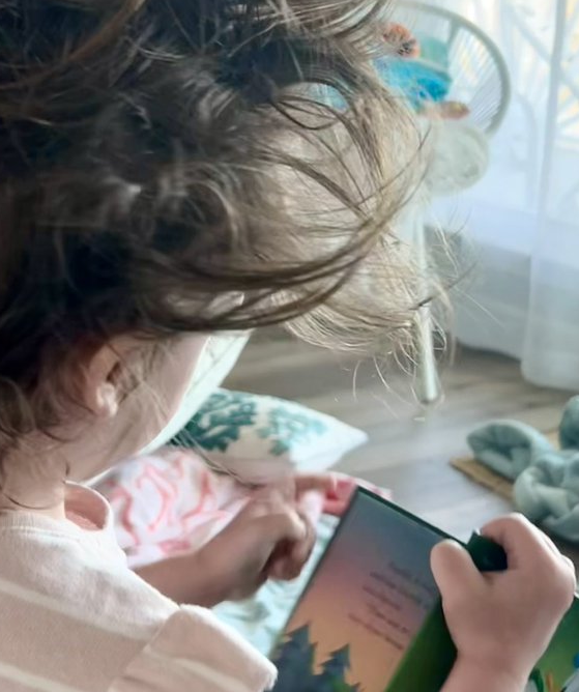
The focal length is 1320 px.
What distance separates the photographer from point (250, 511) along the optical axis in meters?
0.79

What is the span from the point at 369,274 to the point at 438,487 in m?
1.29

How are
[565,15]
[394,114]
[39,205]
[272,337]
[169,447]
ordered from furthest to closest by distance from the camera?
1. [272,337]
2. [565,15]
3. [169,447]
4. [394,114]
5. [39,205]

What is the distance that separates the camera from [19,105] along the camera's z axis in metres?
0.53

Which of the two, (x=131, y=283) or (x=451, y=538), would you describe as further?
(x=451, y=538)

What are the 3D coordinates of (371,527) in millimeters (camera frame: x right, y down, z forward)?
(46, 102, 737)

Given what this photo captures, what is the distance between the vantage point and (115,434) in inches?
23.4

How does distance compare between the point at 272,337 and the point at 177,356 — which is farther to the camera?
the point at 272,337

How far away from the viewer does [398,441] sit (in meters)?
2.13

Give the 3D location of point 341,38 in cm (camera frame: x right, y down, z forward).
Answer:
(2, -14, 63)

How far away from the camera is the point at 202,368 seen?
1725mm

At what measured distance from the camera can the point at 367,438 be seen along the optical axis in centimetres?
211

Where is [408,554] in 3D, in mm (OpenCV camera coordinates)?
(64, 113, 708)

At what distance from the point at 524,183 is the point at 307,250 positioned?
2.03 m

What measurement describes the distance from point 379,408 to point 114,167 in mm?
1781

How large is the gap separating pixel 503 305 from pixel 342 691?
1.99 metres

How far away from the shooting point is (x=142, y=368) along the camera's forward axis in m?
0.57

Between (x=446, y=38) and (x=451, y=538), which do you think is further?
(x=446, y=38)

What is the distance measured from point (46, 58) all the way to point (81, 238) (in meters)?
0.10

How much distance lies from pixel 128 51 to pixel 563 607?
1.05 ft

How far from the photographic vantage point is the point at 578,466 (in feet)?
5.93

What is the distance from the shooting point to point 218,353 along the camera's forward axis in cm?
174

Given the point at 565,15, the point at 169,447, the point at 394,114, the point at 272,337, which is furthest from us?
the point at 272,337
